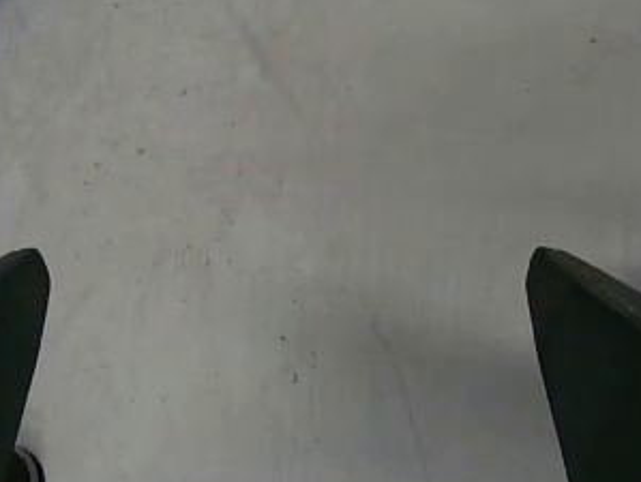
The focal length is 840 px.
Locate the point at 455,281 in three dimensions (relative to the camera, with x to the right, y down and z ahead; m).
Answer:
(0.036, 0.010, 0.225)

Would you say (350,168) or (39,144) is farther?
(39,144)

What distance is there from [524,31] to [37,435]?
0.663ft

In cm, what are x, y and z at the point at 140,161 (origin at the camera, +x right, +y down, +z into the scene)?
(-6.1, -2.7, 27.7)

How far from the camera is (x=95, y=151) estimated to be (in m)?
0.287

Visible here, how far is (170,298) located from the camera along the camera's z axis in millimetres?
265

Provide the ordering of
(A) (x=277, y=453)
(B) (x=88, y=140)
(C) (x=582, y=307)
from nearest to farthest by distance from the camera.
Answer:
1. (C) (x=582, y=307)
2. (A) (x=277, y=453)
3. (B) (x=88, y=140)

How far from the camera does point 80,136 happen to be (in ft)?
0.956

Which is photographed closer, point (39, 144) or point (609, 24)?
point (609, 24)

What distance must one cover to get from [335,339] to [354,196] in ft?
0.134

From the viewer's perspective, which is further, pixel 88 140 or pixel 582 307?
pixel 88 140

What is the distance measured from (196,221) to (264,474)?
0.259 ft

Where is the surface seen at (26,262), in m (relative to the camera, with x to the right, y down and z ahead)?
(-0.050, 0.003, 0.140)

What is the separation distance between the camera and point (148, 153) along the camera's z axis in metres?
0.276

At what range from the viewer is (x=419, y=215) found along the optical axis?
0.231 m

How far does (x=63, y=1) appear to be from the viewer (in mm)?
304

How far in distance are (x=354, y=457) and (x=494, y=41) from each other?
0.391ft

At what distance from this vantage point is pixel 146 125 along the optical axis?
0.278 m

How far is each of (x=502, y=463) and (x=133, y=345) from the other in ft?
0.395

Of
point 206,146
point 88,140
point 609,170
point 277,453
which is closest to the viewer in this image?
point 609,170

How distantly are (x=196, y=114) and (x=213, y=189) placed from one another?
0.027 metres

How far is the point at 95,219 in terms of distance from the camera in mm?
283

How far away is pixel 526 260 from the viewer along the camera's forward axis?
8.54 inches
